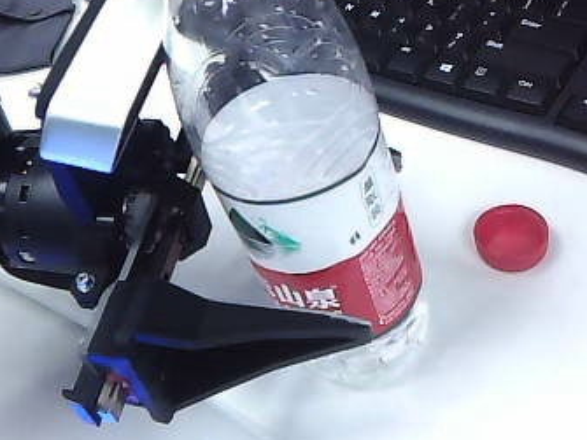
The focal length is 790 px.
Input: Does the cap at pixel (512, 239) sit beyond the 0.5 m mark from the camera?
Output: no
